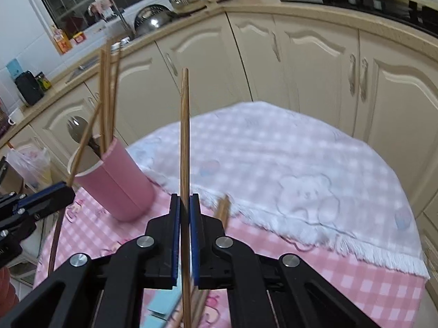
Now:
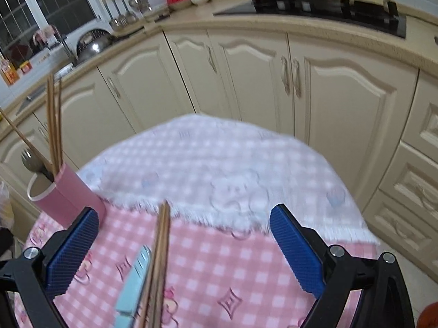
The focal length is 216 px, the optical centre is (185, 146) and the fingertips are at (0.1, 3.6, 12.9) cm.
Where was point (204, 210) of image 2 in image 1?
[269, 212]
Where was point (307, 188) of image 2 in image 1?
[378, 205]
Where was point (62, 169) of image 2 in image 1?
[112, 144]
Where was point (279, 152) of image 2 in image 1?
[352, 158]
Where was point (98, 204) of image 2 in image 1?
[147, 186]
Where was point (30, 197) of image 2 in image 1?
[72, 168]
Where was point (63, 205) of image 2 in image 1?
[107, 184]
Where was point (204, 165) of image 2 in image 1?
[273, 160]
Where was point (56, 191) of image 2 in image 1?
[102, 168]
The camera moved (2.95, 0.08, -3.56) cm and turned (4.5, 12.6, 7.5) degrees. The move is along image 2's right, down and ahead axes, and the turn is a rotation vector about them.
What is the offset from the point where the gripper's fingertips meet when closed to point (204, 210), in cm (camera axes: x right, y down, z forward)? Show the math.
Match in image 1: (269, 212)
Lens distortion: too large to triangulate
Estimated depth ≈ 26.6 cm
Right of the camera ≈ 2.5 cm
Down from the camera ≈ 8.2 cm
From the fingertips = (right, down, depth) − fingertips = (2.5, 8.2, 26.6) − (0.1, 3.6, 12.9) = (2.4, 4.6, 13.7) cm
Between the fingers? no
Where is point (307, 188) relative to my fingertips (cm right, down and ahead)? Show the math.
Match in image 1: (378, 205)
Lens distortion: too large to triangulate
Estimated depth ≈ 23.3 cm
Right of the camera ≈ 15.3 cm
Down from the camera ≈ 5.3 cm
From the fingertips = (right, down, depth) − fingertips = (15.3, 5.3, 23.3) − (0.1, 3.6, 12.9) = (15.2, 1.7, 10.4) cm
Between the fingers? no
